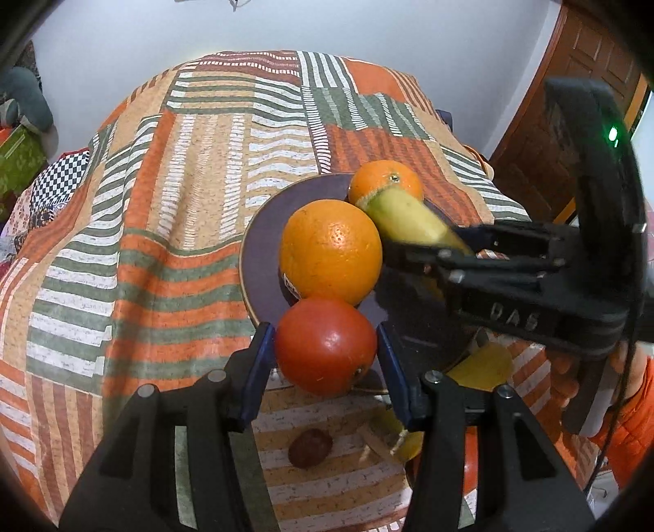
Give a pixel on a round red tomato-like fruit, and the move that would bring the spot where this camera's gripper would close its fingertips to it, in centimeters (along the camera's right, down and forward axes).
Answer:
[325, 346], offset (-0.1, -0.2, -3.5)

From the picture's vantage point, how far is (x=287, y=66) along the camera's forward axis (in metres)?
0.336

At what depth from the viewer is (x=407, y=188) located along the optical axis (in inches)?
7.38

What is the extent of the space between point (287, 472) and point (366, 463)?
1.82 inches

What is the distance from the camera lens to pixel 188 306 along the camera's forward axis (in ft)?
0.513

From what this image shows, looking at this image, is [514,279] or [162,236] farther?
[162,236]

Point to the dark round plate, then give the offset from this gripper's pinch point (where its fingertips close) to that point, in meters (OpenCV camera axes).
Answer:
[261, 228], offset (-0.049, -0.061, 0.052)

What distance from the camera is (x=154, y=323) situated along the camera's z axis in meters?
0.140

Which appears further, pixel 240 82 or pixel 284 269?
pixel 240 82

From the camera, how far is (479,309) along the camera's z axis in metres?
0.078

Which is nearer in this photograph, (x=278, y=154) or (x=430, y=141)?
(x=278, y=154)

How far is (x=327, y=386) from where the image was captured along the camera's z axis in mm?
97

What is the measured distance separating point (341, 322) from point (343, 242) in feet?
0.142

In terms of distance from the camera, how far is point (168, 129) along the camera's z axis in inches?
8.22

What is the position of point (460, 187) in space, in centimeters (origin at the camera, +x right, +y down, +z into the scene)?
(18.0, -10.4, 29.6)

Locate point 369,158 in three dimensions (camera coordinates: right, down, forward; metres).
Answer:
(0.050, -0.125, 0.277)

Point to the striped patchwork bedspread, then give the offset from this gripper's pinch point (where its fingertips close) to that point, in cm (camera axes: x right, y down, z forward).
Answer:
(163, 204), offset (-13.3, -8.3, 3.7)

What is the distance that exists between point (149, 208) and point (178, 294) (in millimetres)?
71

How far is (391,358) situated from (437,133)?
0.442 meters

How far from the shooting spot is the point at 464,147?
1.387ft
